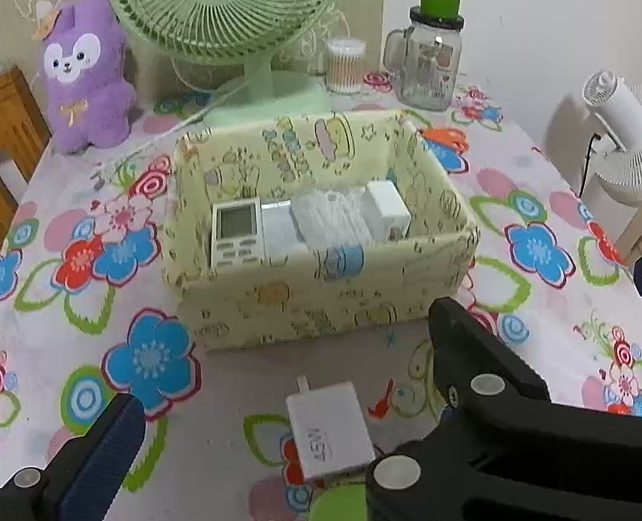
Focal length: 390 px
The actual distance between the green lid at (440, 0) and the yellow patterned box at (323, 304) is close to 409 millimetres.
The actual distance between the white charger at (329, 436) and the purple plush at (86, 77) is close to 491 millimetres.
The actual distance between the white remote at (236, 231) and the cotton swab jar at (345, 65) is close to 326 millimetres.
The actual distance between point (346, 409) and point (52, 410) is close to 237 millimetres.
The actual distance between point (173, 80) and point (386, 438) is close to 558 millimetres.
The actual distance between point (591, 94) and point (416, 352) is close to 660 millimetres.
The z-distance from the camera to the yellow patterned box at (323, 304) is 247 millimetres.
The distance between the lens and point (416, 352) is 285 millimetres.
